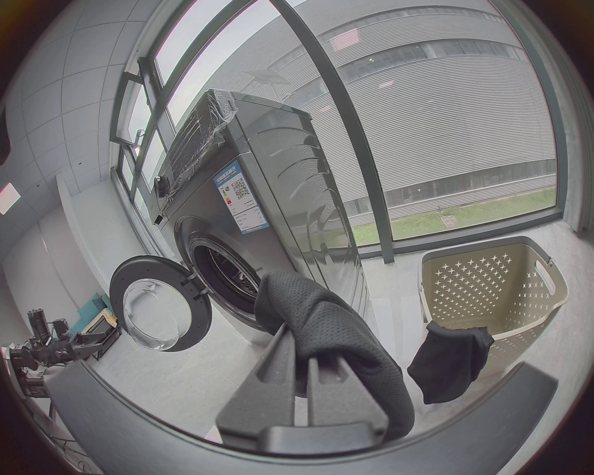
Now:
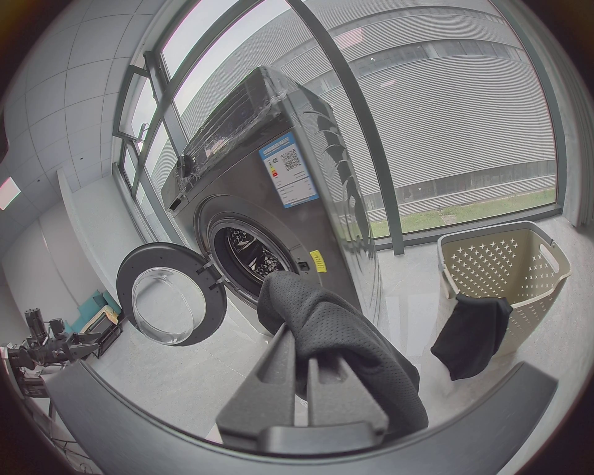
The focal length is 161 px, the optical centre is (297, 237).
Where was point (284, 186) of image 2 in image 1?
[238, 213]
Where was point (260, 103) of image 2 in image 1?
[206, 132]
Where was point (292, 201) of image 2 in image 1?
[247, 228]
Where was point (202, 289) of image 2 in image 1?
[187, 299]
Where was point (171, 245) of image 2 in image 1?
[157, 258]
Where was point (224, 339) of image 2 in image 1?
[214, 345]
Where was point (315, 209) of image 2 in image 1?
[268, 236]
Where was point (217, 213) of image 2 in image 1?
[192, 232]
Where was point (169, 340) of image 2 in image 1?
[156, 346]
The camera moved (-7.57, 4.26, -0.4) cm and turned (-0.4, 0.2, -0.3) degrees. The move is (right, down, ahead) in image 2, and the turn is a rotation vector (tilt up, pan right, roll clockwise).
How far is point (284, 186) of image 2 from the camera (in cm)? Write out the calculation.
Match in image 1: (238, 213)
Lens distortion: small
Corrected for the turn = (238, 213) rotated by (0.4, -0.2, 0.3) degrees = (237, 212)
Shift in x = 237 - 284 = -47 px
Pixels from centre = 237 - 297 = -60 px
Depth = (focal length × move right - pixels from centre × move ahead) / shift = (161 × (-7.57) - (-60) × (-0.4)) / (-47) = (-1218.77 - 24) / (-47) = -1242.77 / (-47) = 26.4 cm
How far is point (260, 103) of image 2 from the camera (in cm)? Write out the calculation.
Match in image 1: (206, 132)
Lens distortion: too large to triangulate
Estimated depth ≈ 18.9 cm
